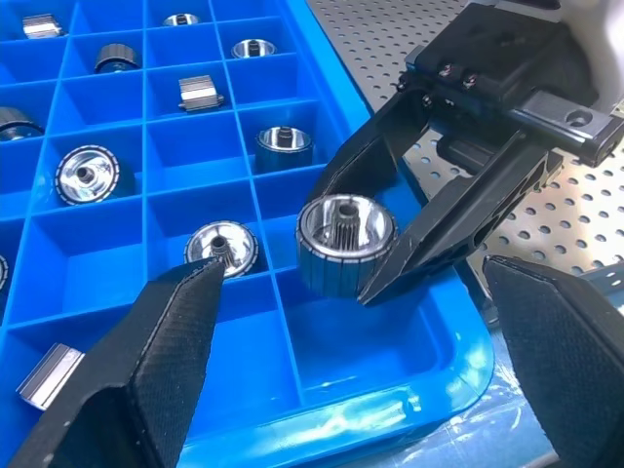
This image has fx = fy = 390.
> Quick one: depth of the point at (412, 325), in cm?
16 centimeters
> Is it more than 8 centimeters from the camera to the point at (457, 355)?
Yes
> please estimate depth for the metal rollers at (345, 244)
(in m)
0.13 meters
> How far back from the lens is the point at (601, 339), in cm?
6 centimeters
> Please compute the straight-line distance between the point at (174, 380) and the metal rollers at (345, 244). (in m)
0.08 meters
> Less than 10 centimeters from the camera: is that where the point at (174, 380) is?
Yes
